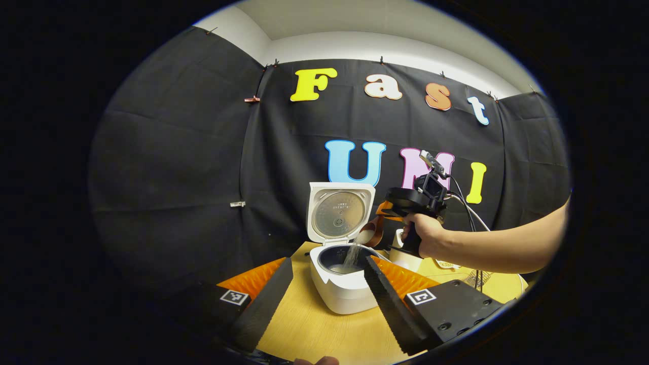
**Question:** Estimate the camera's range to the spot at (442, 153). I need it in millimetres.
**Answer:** Approx. 755 millimetres

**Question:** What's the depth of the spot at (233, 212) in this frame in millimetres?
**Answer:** Approx. 826 millimetres

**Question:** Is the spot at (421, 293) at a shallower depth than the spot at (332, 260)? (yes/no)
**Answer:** Yes

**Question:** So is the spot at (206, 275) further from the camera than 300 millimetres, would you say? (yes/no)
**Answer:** Yes

